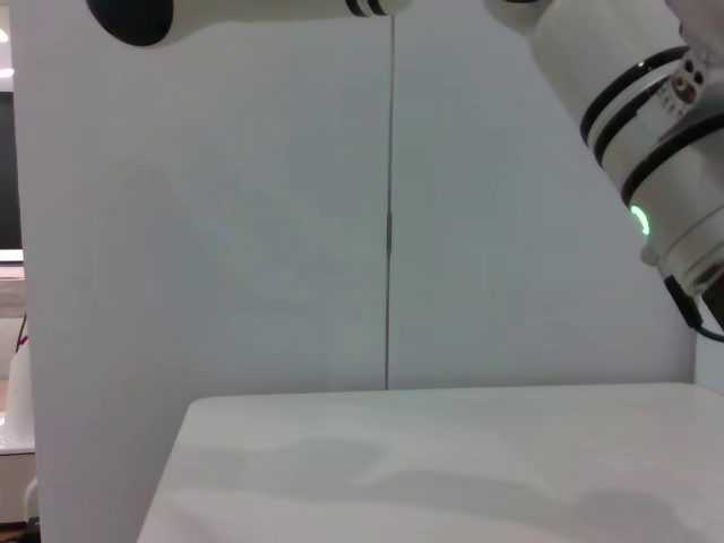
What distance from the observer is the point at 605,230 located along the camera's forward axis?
790 millimetres

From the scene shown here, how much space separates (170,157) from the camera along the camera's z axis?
27.43 inches

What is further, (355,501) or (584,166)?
(584,166)

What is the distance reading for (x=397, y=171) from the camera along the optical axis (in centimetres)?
73.3

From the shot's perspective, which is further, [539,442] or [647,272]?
[647,272]

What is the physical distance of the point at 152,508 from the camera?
0.464m

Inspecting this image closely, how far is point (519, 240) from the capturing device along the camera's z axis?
2.537ft

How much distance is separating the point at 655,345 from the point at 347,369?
371 mm

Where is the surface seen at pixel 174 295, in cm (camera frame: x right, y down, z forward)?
(-20.5, 2.4, 72.4)

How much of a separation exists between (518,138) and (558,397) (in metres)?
0.290

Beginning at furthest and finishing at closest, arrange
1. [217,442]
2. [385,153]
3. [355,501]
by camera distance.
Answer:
[385,153] > [217,442] > [355,501]

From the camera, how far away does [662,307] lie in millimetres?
819

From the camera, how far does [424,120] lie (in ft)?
2.384

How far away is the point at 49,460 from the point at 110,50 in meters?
0.430

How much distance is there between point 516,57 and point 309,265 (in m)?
0.312

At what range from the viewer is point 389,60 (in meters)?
0.708

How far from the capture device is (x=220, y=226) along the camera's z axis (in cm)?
71.8

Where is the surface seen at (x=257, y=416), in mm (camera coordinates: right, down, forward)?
(-109, 140, 666)

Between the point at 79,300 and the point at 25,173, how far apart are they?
13.6cm

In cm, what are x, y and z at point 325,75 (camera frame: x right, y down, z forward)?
(-4.5, -20.2, 70.1)

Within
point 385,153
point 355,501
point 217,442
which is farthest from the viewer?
point 385,153

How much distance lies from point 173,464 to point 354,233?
0.310 meters

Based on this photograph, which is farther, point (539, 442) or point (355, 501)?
point (539, 442)
